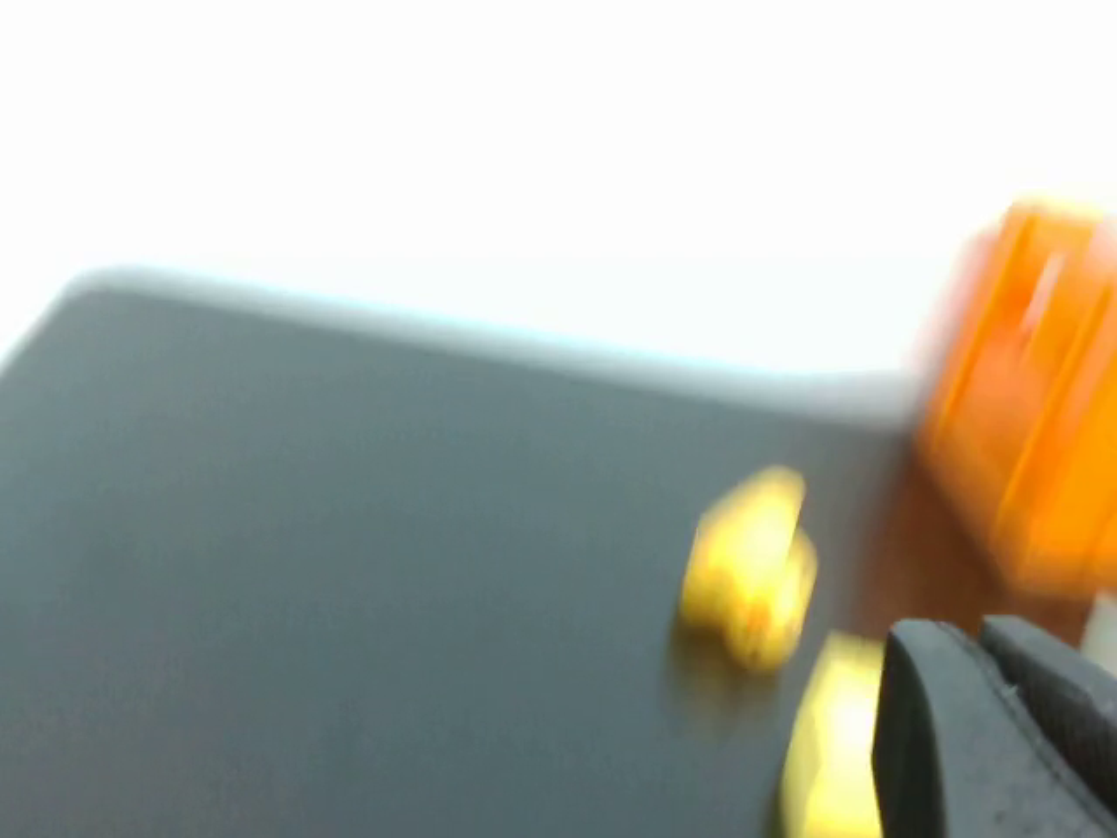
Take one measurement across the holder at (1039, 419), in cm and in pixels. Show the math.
Actual size ~ 20.1 cm
Opposite edges: (1018, 203), (1018, 587)
Size in the image = 587 - 203 = 384 px
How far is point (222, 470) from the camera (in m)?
0.433
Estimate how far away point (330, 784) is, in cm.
31.0
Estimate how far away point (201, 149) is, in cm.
55.4
